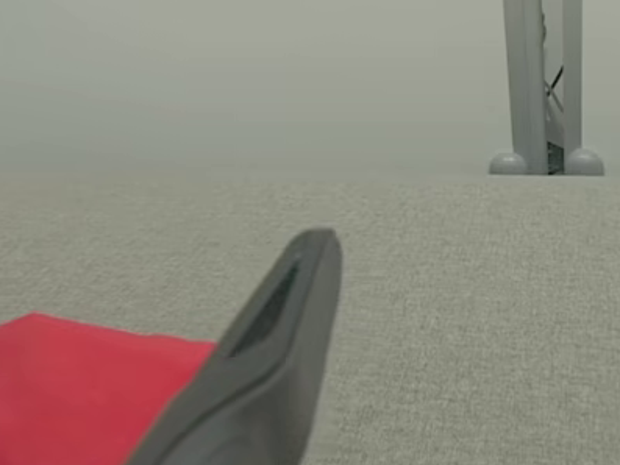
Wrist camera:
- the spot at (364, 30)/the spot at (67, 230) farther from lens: the spot at (364, 30)
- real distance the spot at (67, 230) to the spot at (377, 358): 24.2 cm
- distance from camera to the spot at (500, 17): 69.7 cm
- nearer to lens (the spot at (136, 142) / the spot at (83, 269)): the spot at (83, 269)
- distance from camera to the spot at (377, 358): 33.5 cm
